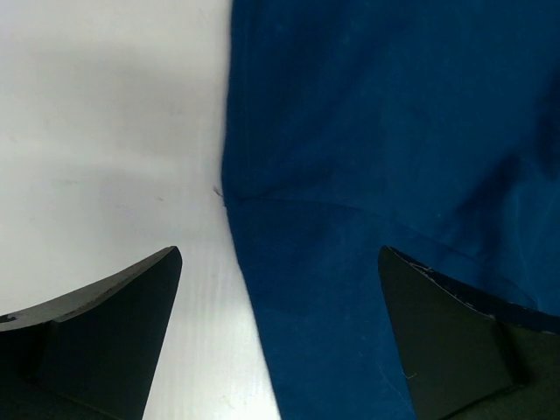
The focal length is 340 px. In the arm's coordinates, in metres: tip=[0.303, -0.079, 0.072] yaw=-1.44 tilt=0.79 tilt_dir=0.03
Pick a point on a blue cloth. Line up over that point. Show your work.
Blue cloth: at (391, 122)
Spot straight below the gripper: (269, 234)
Offset right in the picture ≈ 0.074 m
Offset up in the picture ≈ 0.066 m
Picture right, in the arm's axes = (cos(yaw), sin(yaw)) = (cos(-1.44), sin(-1.44)) = (0.130, -0.991)
Picture up, in the arm's axes = (-sin(yaw), cos(yaw)) = (0.991, 0.130)
Move = offset right × picture right + offset up × picture up = 0.074 × (0.130, -0.991) + 0.066 × (0.991, 0.130) = (0.075, -0.065) m
New position = tip + move = (0.303, -0.079) + (0.075, -0.065) = (0.378, -0.144) m
Distance to move = √(0.075² + (-0.065)²) = 0.099 m
Lined up to begin with (within 0.02 m)? 0.099 ≥ 0.02, so no
